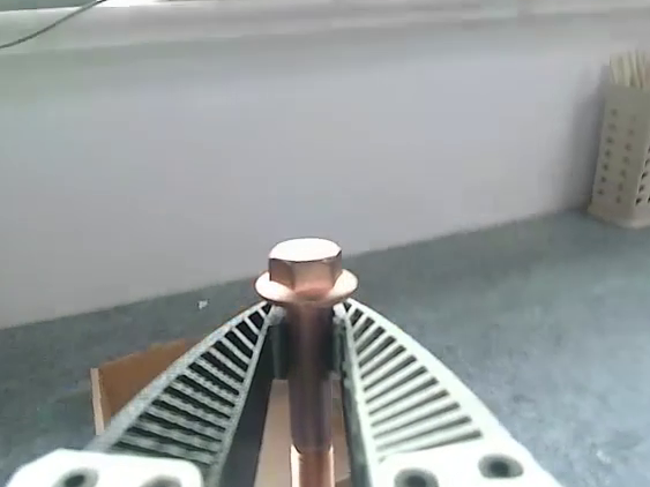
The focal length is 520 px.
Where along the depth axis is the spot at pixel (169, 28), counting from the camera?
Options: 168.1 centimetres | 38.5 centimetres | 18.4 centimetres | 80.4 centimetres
38.5 centimetres
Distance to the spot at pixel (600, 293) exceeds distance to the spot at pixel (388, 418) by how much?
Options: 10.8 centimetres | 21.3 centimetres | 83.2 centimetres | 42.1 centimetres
42.1 centimetres
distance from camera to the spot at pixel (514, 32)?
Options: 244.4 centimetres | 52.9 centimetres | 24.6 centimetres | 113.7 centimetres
52.9 centimetres
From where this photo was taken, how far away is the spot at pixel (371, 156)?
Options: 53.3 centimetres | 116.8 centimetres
53.3 centimetres
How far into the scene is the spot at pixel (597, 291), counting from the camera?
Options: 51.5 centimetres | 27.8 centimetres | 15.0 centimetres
51.5 centimetres
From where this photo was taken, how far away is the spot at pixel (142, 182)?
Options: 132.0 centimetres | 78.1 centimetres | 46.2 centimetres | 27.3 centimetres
46.2 centimetres
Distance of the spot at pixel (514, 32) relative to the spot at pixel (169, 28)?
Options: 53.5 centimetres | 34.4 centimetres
34.4 centimetres
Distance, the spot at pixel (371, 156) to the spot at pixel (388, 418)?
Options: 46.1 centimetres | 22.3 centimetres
46.1 centimetres
